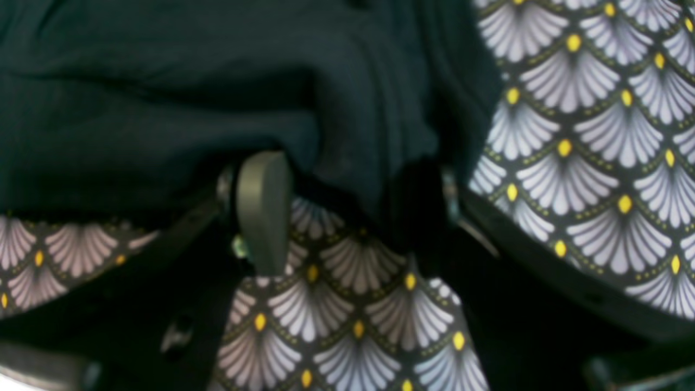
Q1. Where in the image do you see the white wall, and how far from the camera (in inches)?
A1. The camera can't see the white wall from here.

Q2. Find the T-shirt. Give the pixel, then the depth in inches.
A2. (164, 81), 4 inches

